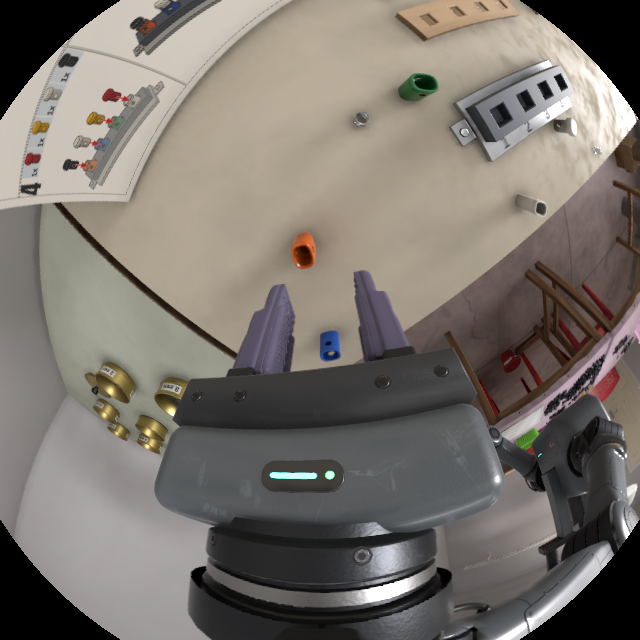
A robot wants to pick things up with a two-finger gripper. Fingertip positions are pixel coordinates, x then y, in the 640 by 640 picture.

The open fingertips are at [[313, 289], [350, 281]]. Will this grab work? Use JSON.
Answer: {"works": false, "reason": "misses"}

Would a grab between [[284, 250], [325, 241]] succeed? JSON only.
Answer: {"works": true}

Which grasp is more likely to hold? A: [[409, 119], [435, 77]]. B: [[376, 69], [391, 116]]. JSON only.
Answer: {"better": "A", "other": "slips"}

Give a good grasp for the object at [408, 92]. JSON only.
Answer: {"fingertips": [[409, 73], [416, 110]]}

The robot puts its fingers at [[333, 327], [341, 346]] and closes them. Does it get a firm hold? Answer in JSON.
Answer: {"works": true}

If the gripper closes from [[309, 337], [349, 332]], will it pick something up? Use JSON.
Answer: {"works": true}

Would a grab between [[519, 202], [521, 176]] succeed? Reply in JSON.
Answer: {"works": false, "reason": "finger_hits_object"}

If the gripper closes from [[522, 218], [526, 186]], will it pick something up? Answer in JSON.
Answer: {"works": true}

